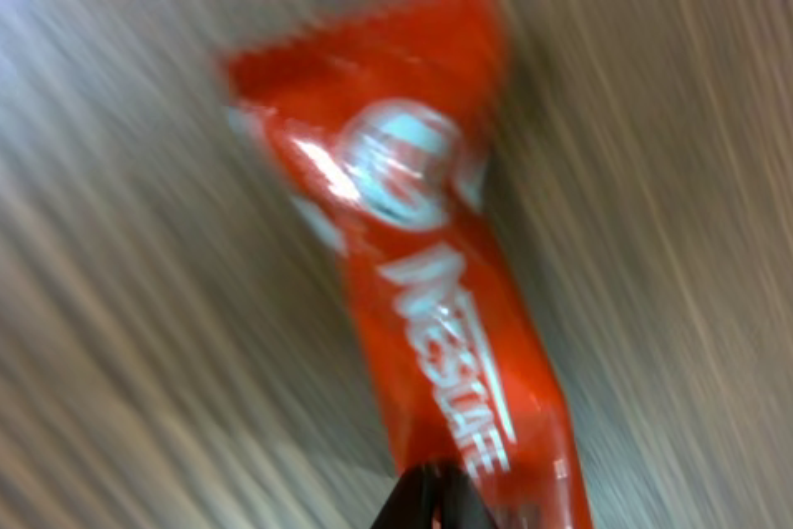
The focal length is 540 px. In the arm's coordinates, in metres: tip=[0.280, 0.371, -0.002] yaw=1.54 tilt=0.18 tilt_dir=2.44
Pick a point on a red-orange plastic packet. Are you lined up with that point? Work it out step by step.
Red-orange plastic packet: pixel (365, 98)
Going straight down, the gripper lands at: (431, 475)
Error right in the image ≈ -0.010 m
Error up in the image ≈ 0.065 m
Image right, in the arm's axes = (cos(yaw), sin(yaw)) = (cos(1.54), sin(1.54)) = (0.031, 1.000)
Image up, in the arm's axes = (-sin(yaw), cos(yaw)) = (-1.000, 0.031)
Move = error right × image right + error up × image up = -0.010 × (0.031, 1.000) + 0.065 × (-1.000, 0.031) = (-0.065, -0.008) m
Target = tip + move = (0.280, 0.371) + (-0.065, -0.008) = (0.215, 0.363) m
Distance to move = √((-0.065)² + (-0.008)²) = 0.065 m
Lined up (within 0.02 m)? 0.065 ≥ 0.02, so no
